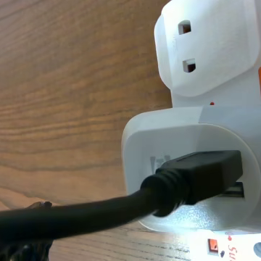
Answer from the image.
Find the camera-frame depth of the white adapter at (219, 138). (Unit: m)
0.072 metres.

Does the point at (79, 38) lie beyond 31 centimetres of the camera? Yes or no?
No.

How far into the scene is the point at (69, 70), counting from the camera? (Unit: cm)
19.5 centimetres.

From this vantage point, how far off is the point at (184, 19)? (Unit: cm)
10.7 centimetres.

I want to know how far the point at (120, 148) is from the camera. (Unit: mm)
171 millimetres.

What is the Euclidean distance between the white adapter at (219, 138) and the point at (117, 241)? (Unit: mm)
140 millimetres.

